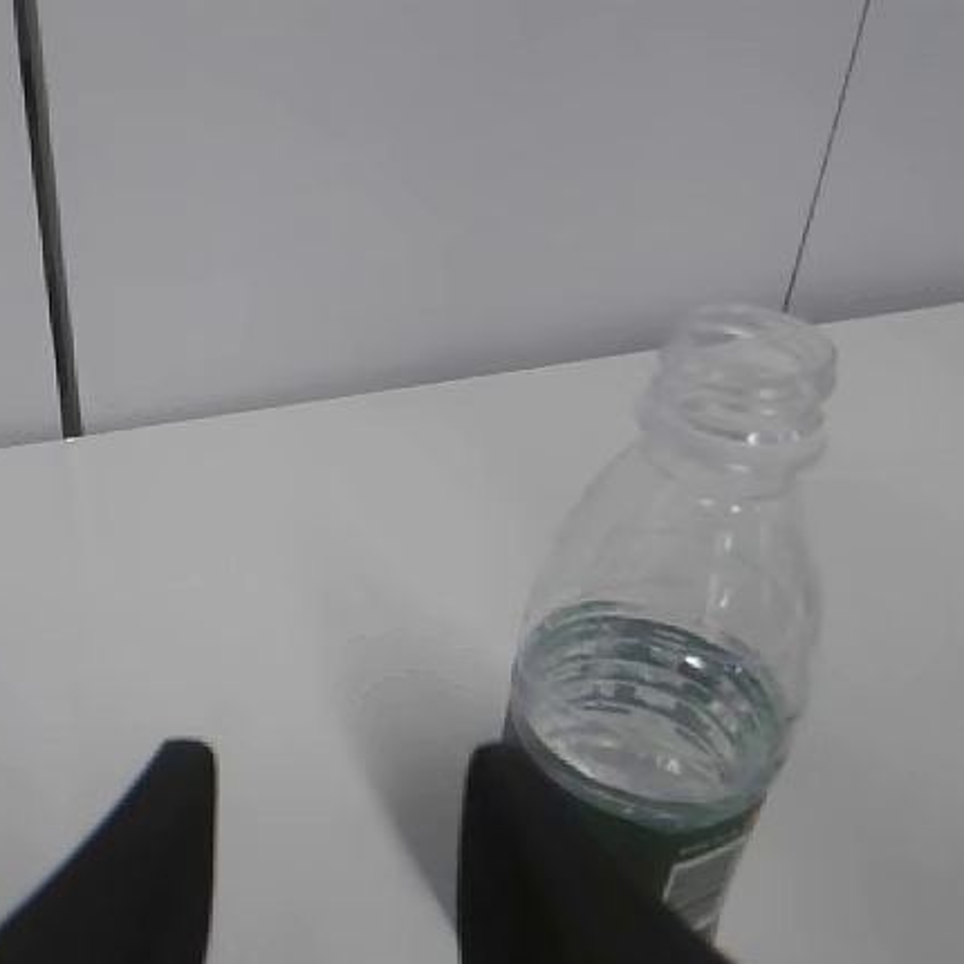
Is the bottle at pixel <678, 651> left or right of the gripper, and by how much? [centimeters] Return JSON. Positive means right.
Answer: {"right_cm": 6.5}
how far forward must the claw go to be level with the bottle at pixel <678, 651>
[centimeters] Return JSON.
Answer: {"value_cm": 9.0}
